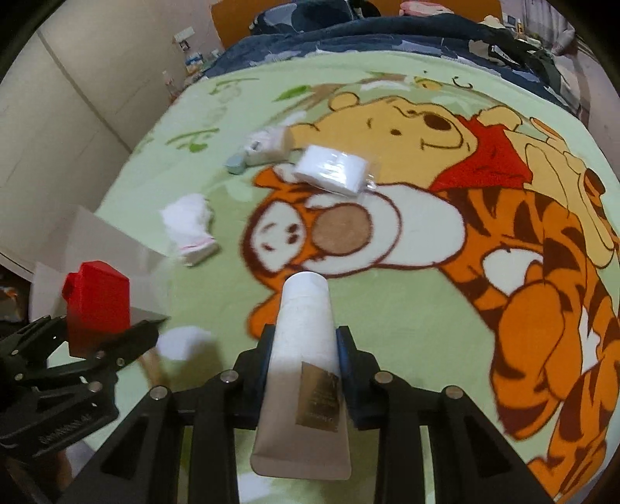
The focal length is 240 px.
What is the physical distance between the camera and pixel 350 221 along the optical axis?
0.938 feet

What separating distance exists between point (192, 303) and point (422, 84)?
0.637m

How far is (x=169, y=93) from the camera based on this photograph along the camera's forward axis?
3.672 ft

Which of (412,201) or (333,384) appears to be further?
(412,201)

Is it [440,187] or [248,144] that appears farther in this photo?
[248,144]

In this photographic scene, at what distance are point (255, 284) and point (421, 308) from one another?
7.49 inches

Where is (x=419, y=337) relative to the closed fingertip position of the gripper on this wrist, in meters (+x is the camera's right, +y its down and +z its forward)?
(0.113, 0.034, 0.084)

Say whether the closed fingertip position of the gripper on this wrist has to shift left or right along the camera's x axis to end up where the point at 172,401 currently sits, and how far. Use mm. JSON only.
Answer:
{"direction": "left", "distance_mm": 46}

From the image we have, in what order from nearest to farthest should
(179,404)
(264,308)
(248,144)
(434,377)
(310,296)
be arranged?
(179,404)
(310,296)
(434,377)
(264,308)
(248,144)

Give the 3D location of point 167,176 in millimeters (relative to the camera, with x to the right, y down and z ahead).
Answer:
(-300, -198, 429)

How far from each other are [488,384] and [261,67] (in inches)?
39.82

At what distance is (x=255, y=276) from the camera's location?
0.288 m

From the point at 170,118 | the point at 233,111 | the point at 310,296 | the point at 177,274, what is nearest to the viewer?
the point at 310,296

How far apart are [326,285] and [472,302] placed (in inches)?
7.37

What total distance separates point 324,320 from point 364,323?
13.8cm

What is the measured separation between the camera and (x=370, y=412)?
2.50 inches

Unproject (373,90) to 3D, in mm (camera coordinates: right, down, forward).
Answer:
(147, -382, 393)

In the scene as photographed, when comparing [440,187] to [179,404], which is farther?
[440,187]

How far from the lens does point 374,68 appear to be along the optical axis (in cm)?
44.3

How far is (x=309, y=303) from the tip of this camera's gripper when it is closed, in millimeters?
24

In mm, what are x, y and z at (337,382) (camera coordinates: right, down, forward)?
(12, 43, 83)

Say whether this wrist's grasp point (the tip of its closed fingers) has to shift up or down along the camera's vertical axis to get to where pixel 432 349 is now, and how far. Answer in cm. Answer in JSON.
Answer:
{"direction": "down", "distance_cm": 4.5}

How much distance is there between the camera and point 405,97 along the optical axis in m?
0.361

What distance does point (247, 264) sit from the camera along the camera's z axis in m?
0.298

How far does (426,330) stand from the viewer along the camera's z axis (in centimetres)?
21.5

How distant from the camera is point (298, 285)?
128mm

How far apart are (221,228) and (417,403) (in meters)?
0.328
